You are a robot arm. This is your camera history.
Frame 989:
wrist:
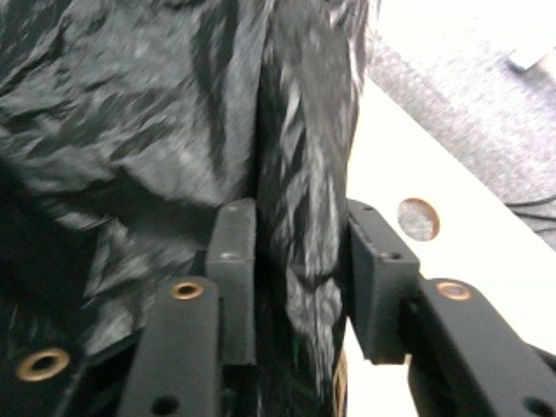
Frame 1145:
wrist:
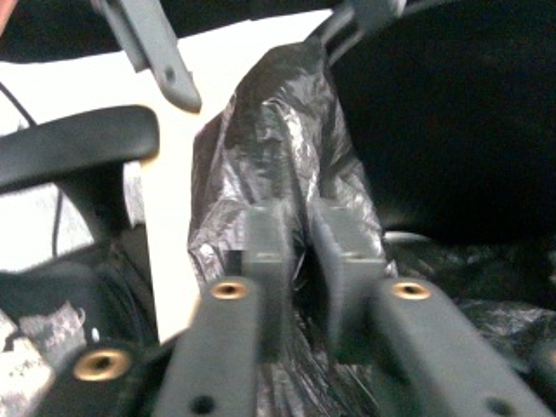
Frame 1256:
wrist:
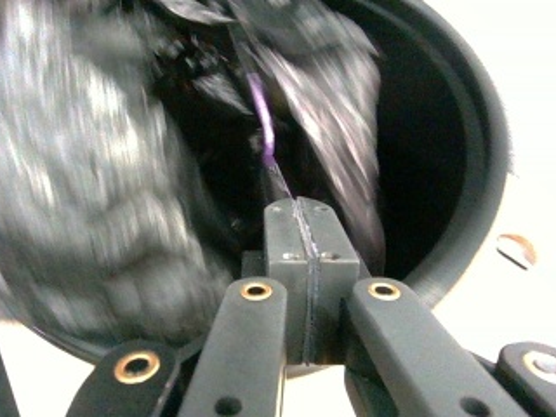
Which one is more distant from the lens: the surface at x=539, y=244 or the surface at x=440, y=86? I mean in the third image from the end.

The surface at x=440, y=86 sits farther back.

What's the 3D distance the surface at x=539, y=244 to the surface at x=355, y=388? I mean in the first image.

It comes to 0.25 m.

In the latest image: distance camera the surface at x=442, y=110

0.20 m or so.

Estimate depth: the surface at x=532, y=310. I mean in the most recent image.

Roughly 0.41 m from the viewpoint.

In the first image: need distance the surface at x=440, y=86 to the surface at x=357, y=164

Looks like 1.05 m.

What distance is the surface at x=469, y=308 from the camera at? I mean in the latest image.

Its depth is about 0.40 m.

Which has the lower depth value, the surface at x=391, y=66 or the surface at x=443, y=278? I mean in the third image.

The surface at x=443, y=278 is nearer.

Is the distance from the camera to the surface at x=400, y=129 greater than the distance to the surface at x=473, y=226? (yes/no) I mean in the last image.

yes

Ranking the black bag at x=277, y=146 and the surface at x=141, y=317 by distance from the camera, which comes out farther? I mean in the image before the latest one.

The surface at x=141, y=317, it's more distant.

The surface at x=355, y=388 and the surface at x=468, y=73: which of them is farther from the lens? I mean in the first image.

That's the surface at x=468, y=73.

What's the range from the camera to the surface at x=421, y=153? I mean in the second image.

Depth: 0.28 m.

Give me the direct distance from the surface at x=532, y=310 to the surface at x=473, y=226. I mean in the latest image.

The distance is about 0.33 m.

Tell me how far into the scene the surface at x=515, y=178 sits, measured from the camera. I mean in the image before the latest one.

Somewhere near 0.27 m.

